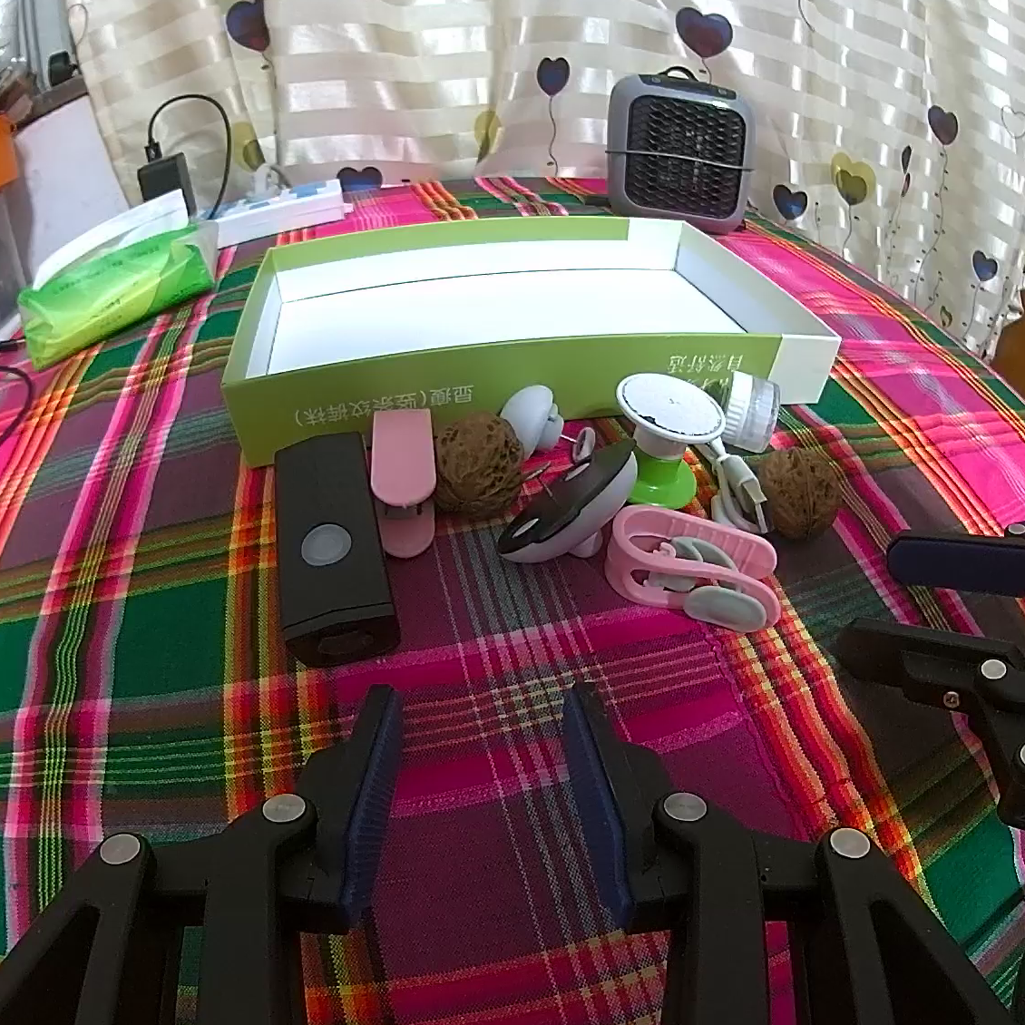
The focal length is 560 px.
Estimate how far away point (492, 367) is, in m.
0.174
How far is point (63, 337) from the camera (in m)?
0.252
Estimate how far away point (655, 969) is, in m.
0.088
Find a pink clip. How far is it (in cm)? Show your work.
Pixel: (403, 457)
Edges: (371, 484), (436, 482)
Size in pixels = √((436 - 371)² + (484 - 482)²) = 65 px
True size ≈ 1.7 cm
Distance = focal length · true size / size in pixels = 560 · 1.7 / 65 = 14.6 cm
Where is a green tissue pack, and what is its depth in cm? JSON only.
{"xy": [106, 293], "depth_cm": 26.2}
